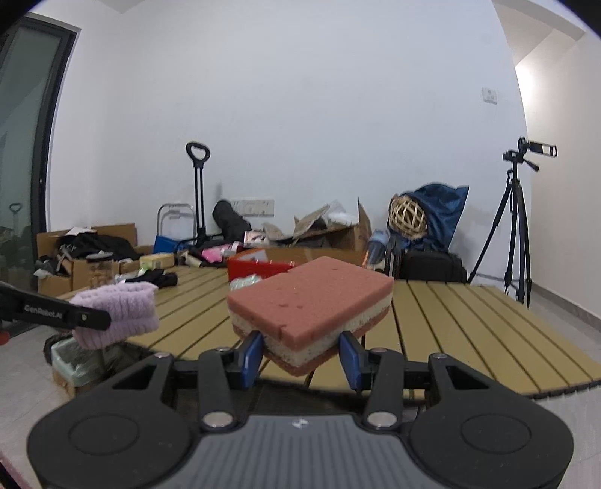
How far apart, point to point, are point (253, 44) and point (150, 384) in mm? Roughly is fine. Reply in plain English. Looks like 1858 mm.
how far point (467, 187) from point (438, 306)
In mm, please. Roughly is fine. Reply in plain English. ~745 mm
What's the camera depth reading for point (402, 168) in mm? Roughly is fine. Reply in plain English. Maybe 1246 mm.
Under 400 mm from the camera, point (438, 306)? no
How far apart, point to point, are point (402, 168) and point (102, 294) in mm? Roughly is fine. Reply in plain English. My estimate is 1341 mm.
